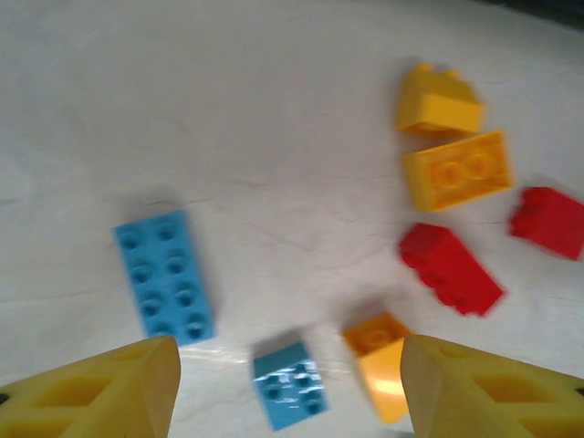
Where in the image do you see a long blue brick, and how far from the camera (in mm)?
[166,276], 166 mm

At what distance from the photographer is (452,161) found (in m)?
0.181

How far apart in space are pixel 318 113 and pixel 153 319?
13.1cm

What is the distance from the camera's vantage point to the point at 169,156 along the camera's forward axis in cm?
18.0

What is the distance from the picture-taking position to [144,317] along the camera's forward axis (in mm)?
164

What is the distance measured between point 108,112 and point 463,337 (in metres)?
0.234

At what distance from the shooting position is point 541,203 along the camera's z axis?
7.80 inches

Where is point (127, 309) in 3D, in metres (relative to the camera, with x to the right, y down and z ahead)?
(-0.083, 0.046, 0.185)

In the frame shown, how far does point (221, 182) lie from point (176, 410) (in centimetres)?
12.6

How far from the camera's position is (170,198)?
0.182 meters

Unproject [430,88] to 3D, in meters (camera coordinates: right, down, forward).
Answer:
(0.068, -0.063, 0.170)

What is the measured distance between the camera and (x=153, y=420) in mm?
77

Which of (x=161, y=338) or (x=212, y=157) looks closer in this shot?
(x=161, y=338)

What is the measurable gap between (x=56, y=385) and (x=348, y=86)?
178 millimetres

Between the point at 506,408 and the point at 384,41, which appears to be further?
the point at 384,41

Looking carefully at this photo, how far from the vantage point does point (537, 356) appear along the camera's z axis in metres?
0.224

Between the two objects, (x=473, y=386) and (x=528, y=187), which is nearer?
(x=473, y=386)

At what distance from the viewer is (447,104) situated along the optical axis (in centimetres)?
16.7
